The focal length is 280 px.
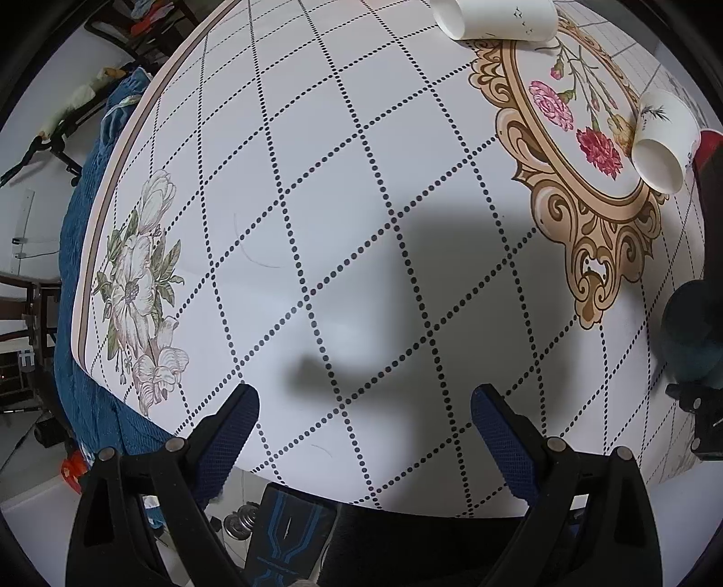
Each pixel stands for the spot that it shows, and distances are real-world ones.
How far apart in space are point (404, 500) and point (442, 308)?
0.158 meters

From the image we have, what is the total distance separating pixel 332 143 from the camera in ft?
0.610

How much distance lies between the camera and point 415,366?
0.182 meters

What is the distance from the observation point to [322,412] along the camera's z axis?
18.7 cm

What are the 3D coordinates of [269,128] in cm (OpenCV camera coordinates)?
(-8.3, -15.3, 19.0)

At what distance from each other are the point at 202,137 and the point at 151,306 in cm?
17.0

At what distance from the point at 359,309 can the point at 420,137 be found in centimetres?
14.0

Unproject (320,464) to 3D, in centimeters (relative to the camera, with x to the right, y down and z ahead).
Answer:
(-3.6, 12.4, 18.7)

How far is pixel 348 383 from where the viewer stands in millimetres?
186

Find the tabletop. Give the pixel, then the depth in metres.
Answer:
(316, 180), 0.187 metres

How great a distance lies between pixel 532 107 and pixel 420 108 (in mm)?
112

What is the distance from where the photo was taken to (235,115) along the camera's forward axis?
19.2cm

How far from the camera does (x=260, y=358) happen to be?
0.191 metres

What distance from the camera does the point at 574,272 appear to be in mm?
171

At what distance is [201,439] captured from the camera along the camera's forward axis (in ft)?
0.224
